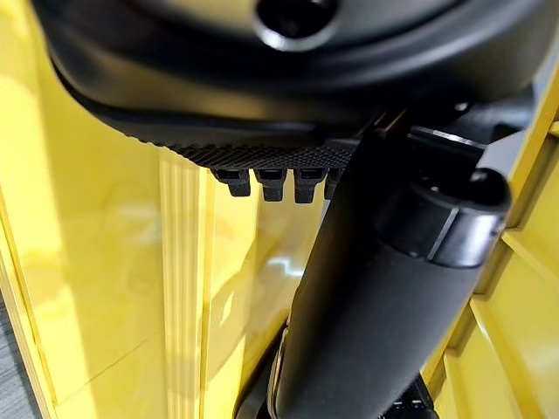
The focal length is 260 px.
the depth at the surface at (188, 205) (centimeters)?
I'd say 23.5 cm.
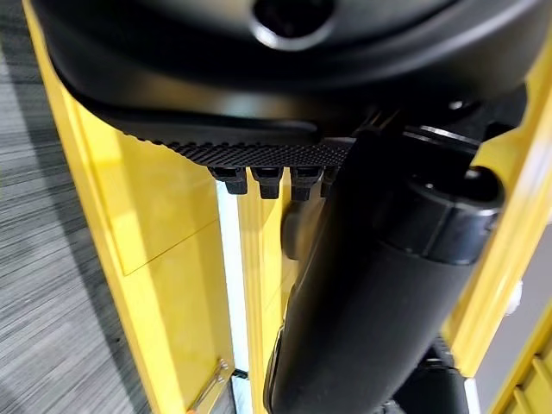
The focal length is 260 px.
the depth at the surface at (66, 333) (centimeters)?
I'd say 72.5 cm.
